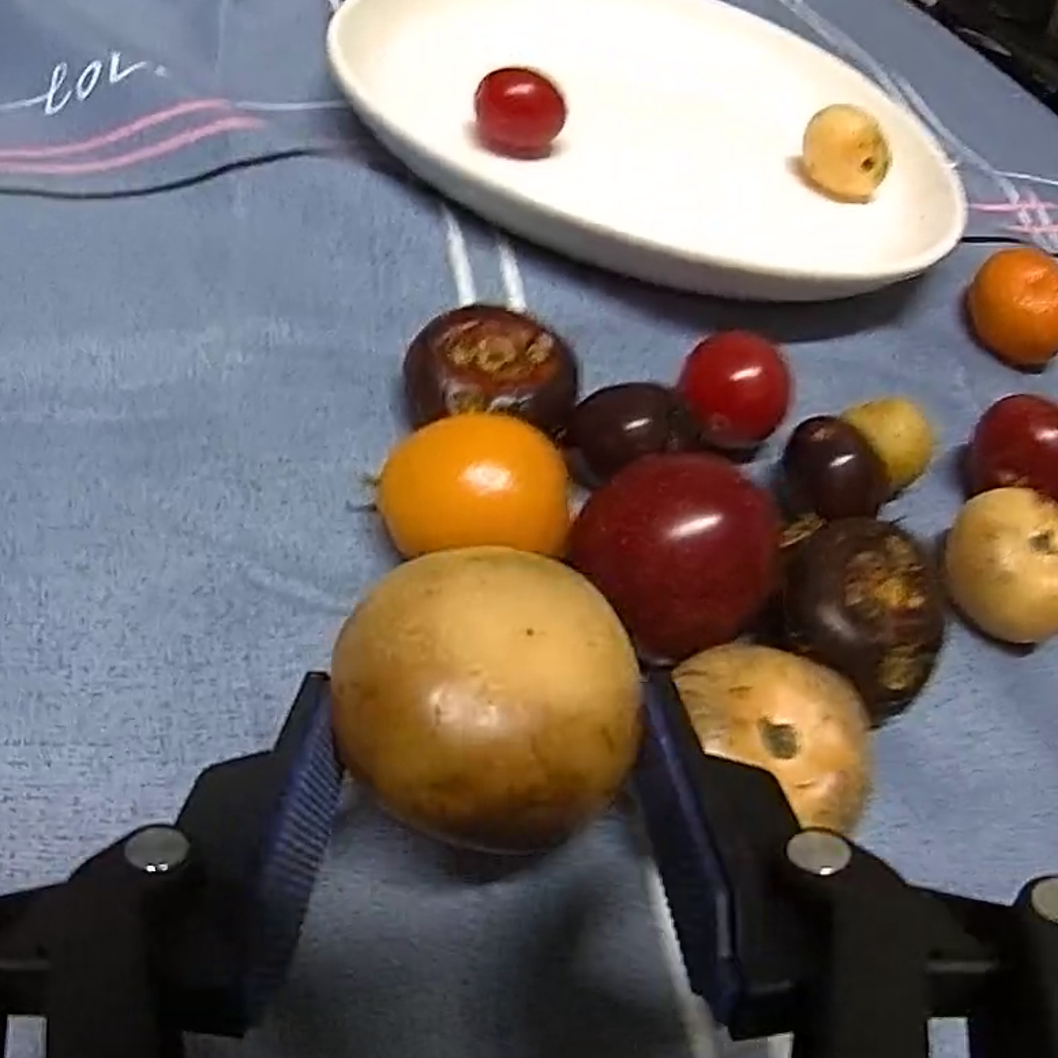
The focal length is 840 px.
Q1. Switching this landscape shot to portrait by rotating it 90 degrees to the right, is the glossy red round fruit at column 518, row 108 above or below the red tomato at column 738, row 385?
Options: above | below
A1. above

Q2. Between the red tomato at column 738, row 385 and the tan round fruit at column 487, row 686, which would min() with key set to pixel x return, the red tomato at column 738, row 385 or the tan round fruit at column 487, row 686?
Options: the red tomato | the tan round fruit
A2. the tan round fruit

